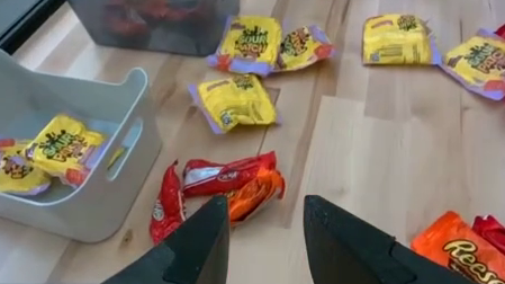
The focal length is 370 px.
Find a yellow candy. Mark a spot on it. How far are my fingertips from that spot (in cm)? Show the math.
Where the fingertips would meet: at (267, 210), depth ≈ 11.0 cm
Yellow candy: at (399, 42), depth ≈ 39.5 cm
Ahead = object depth − fingertip depth = 39.5 − 11.0 = 28.5 cm
Right of the fingertips ≈ 17.1 cm
Down from the fingertips ≈ -13.2 cm
Distance = √(ahead² + right² + down²) = √(28.5² + 17.1² + (-13.2)²) = 35.8 cm
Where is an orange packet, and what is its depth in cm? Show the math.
Position in the image: (256, 193)
Edge pixels: (246, 184), (261, 208)
Size in pixels = √((261 − 246)² + (208 − 184)²) = 28 px
Physical size ≈ 2.2 cm
Depth = focal length × physical size / size in pixels = 370 × 2.2 / 28 = 29.1 cm
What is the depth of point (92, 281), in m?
0.283
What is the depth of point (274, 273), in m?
0.273
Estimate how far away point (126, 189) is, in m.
0.300
